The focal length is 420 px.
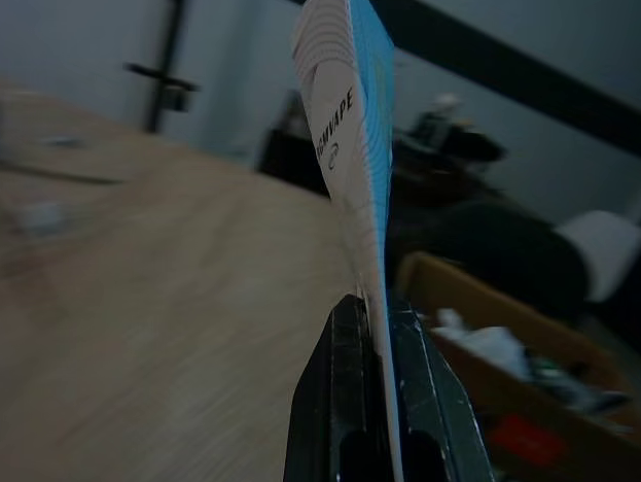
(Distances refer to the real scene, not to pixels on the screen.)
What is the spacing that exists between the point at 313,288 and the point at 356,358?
1.002 ft

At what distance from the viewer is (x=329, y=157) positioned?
111mm

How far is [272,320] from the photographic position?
31.7 cm

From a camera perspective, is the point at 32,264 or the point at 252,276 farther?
the point at 252,276

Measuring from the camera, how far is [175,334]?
0.265 m

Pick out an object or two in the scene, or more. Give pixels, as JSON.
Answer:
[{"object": "wrapper", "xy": [352, 146]}, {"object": "brown box", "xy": [505, 354]}]

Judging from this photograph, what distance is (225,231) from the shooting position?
418 mm

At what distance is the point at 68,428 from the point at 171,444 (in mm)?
45

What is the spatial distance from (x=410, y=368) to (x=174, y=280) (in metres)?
0.272

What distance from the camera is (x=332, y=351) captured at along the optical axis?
0.078m

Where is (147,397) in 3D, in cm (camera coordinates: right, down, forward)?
(-8.9, 8.0, 21.7)

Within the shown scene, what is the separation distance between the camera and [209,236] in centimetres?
39.8

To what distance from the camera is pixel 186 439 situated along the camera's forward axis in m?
0.204

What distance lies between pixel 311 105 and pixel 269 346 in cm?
20.1

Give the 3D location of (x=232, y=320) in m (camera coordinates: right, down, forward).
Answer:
(-0.062, 0.057, 0.300)

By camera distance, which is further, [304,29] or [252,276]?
[252,276]

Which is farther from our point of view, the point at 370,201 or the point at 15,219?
the point at 15,219

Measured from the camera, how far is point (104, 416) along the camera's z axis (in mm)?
199
